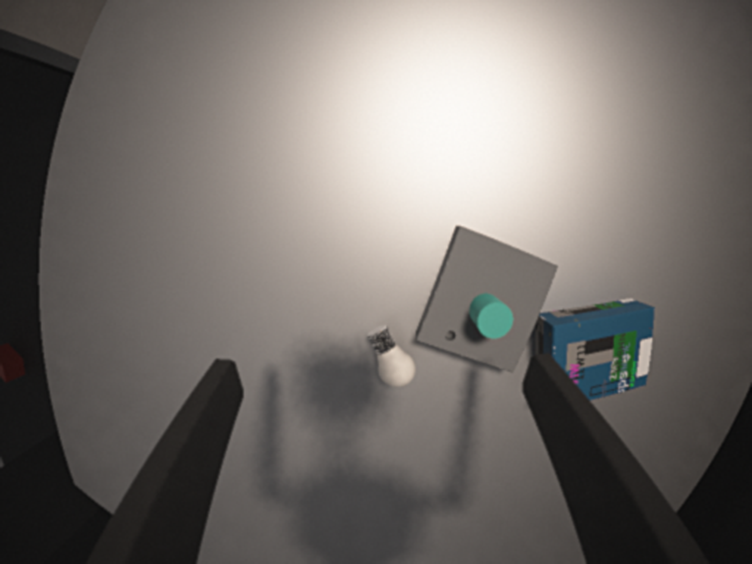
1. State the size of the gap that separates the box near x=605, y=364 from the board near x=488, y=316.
Approximately 0.2 inches
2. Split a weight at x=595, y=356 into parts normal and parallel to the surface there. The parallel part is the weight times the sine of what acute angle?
Approximately 0 deg
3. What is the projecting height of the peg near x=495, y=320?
Approximately 0.9 inches
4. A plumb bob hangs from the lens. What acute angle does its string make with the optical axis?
Approximately 10 deg
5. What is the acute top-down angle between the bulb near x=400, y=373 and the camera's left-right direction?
Approximately 63 deg
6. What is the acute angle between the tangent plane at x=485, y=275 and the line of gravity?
Approximately 90 deg
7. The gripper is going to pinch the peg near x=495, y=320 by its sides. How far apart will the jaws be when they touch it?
Approximately 0.7 inches
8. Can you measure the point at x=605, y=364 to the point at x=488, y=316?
Approximately 3.3 inches
